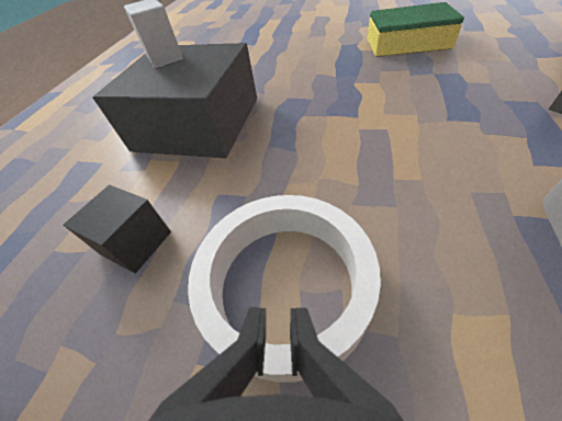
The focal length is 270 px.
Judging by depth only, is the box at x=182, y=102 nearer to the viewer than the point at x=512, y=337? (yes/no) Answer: No
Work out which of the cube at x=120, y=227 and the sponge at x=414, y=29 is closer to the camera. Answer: The cube
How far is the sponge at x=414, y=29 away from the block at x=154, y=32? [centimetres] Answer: 27 cm
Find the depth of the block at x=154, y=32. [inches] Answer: 9 in
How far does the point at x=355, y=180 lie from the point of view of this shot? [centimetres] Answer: 21 cm
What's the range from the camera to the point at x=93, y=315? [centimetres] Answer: 16 cm
